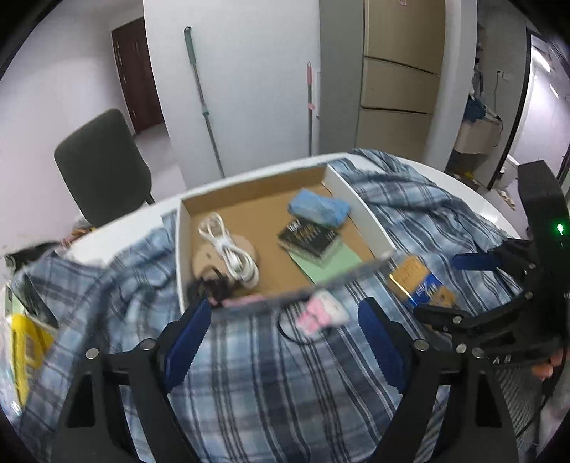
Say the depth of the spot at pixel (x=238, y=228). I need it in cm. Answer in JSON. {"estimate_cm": 30.9}
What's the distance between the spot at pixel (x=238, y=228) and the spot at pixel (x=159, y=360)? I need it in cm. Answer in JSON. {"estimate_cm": 25.5}
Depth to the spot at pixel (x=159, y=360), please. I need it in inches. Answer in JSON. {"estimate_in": 2.4}
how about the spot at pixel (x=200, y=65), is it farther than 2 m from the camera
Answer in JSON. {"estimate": false}
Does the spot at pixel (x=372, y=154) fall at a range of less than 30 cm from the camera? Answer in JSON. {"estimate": false}
